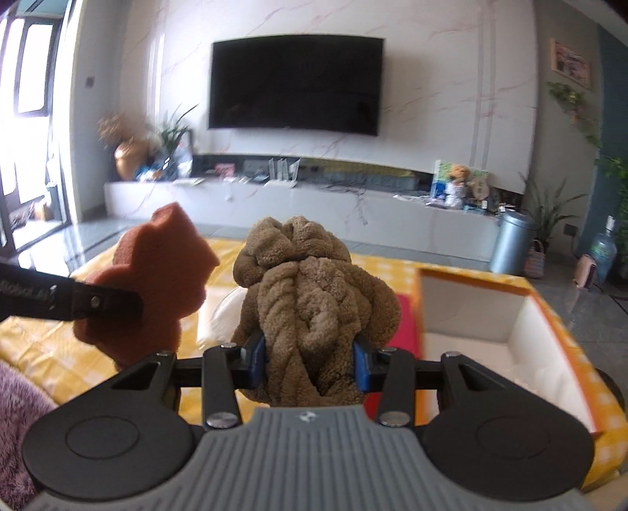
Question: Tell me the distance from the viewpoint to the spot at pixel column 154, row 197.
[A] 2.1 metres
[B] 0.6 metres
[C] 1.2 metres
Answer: [A]

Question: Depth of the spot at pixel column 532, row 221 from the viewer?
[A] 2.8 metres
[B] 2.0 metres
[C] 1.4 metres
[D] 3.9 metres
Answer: [C]

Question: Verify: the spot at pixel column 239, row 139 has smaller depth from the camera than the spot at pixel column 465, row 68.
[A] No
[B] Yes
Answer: [A]

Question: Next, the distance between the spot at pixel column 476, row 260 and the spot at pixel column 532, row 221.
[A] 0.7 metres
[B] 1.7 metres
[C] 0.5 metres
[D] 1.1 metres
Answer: [C]

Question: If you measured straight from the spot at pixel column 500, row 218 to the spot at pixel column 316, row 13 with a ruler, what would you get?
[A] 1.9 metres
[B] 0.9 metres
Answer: [A]

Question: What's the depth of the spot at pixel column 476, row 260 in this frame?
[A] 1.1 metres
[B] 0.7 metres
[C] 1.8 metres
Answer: [C]

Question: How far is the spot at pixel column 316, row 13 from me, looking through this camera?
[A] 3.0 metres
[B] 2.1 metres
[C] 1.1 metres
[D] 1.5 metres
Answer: [D]

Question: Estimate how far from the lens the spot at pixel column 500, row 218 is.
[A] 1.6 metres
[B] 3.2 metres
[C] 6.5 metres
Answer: [A]

